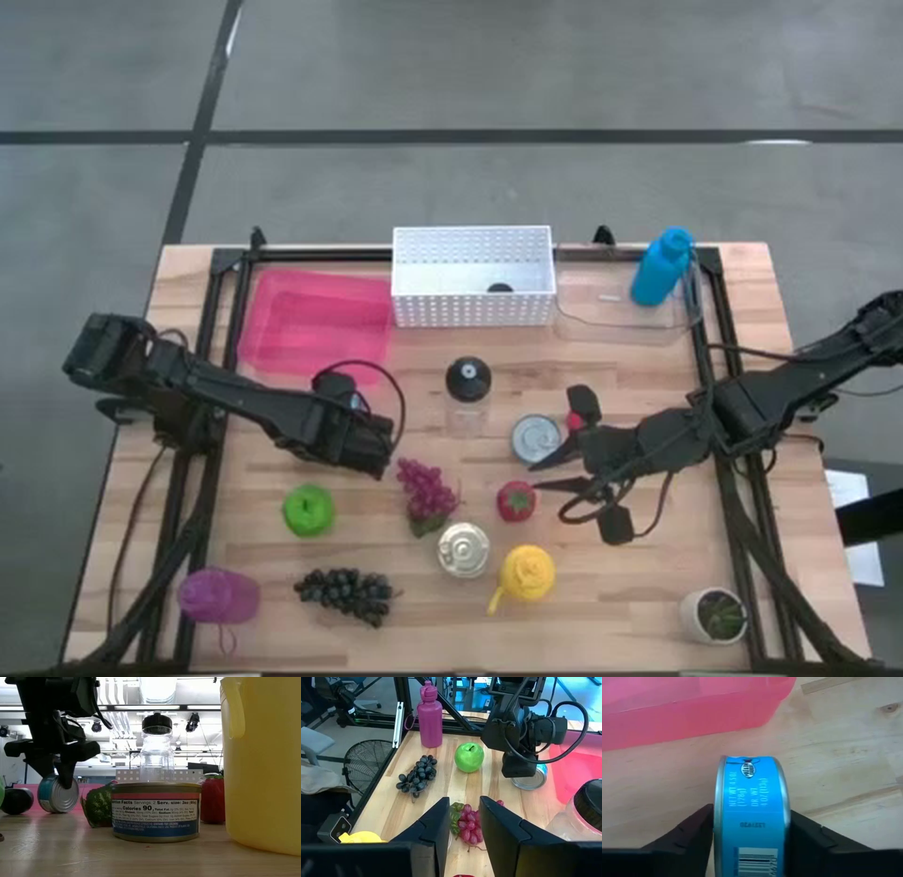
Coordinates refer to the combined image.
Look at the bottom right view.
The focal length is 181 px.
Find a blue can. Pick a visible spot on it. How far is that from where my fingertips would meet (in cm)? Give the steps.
Where the fingertips would meet: at (744, 809), depth ≈ 11.0 cm
Blue can: at (754, 799), depth ≈ 8.4 cm
Ahead = object depth − fingertip depth = 8.4 − 11.0 = -2.6 cm
Right of the fingertips ≈ 0.2 cm
Down from the fingertips ≈ -0.9 cm
Distance = √(ahead² + right² + down²) = √((-2.6)² + 0.2² + (-0.9)²) = 2.8 cm
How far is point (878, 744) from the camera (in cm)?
15.9
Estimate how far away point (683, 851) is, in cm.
5.5
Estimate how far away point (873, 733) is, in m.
0.16
